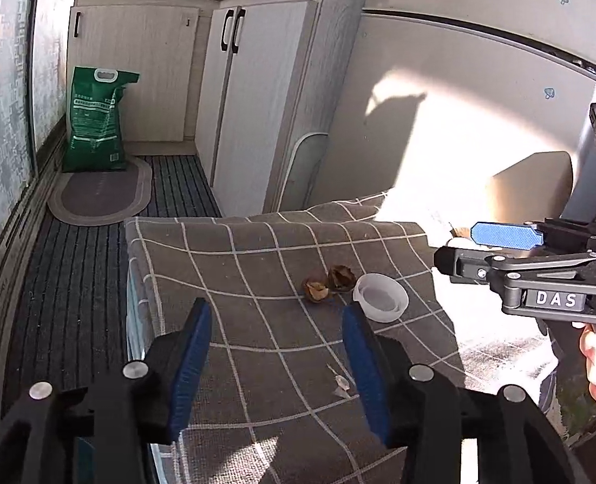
How far into the scene is the grey checked cloth seen at column 257, row 254, counting from the camera? If something is missing from the image, reply "None". -> 232 mm
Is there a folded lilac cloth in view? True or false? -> false
What's the depth to the oval mat? If something is missing from the image, reply "None". -> 998 mm
